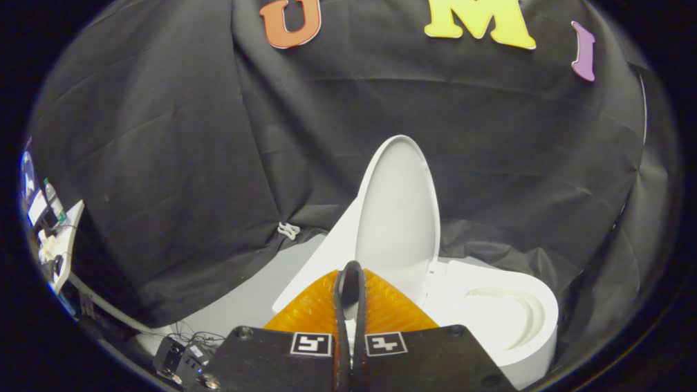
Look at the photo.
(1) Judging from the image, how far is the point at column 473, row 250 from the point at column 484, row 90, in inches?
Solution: Looks like 37.5 inches.
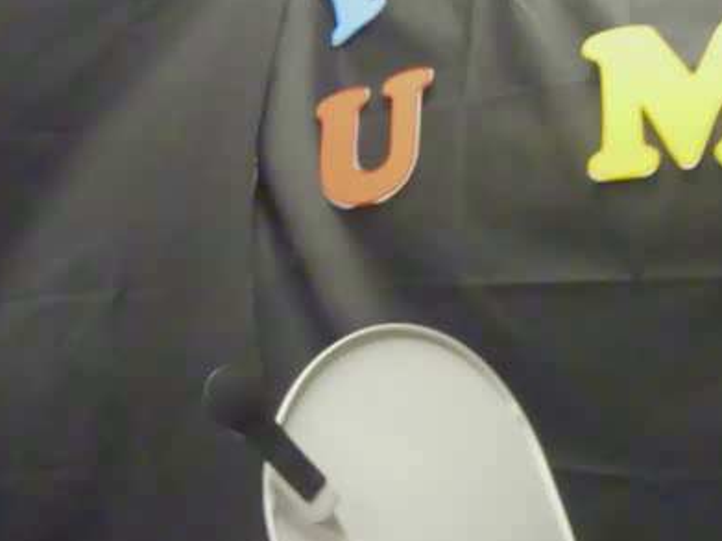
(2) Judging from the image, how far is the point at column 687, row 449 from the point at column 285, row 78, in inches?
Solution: Looks like 53.2 inches.
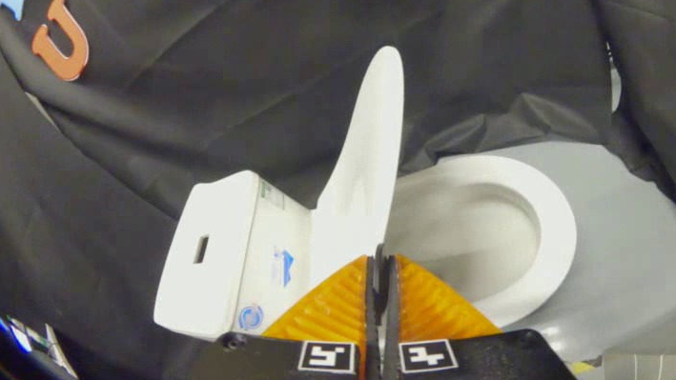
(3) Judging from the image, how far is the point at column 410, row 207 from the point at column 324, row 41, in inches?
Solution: Looks like 23.1 inches.
